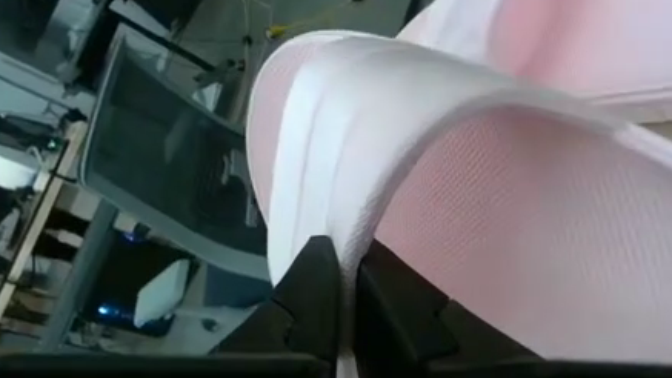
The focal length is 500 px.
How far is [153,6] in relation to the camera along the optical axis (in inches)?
140.38

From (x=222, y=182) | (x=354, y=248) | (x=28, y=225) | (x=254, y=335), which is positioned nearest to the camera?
(x=254, y=335)

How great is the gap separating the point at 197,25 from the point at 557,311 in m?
4.246

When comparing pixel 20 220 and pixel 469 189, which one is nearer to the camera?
pixel 469 189

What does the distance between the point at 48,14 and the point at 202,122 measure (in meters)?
1.914

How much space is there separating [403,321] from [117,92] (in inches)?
44.86

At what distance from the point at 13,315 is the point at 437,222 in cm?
309.5

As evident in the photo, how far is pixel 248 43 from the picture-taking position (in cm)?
309.6

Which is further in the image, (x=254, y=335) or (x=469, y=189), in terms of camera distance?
(x=469, y=189)

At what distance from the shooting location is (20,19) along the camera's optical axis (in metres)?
2.539

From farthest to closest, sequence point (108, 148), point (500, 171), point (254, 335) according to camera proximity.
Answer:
point (108, 148), point (500, 171), point (254, 335)

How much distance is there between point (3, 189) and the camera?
268.9 cm

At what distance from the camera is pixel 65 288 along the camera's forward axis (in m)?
2.448

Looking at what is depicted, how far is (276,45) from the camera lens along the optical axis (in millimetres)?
2815

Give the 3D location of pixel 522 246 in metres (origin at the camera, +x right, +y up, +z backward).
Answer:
(0.055, -0.017, -0.154)

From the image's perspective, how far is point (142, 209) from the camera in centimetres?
102.3

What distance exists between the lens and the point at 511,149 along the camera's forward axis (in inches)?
5.70

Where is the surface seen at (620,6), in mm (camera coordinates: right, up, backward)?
(116, 75, -209)

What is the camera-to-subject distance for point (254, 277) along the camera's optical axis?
1211 mm

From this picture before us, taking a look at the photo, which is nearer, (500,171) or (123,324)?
(500,171)

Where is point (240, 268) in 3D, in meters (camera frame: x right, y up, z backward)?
(-0.230, -0.189, -1.187)

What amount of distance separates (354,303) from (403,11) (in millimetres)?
2108

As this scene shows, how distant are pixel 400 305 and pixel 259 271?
117.2cm
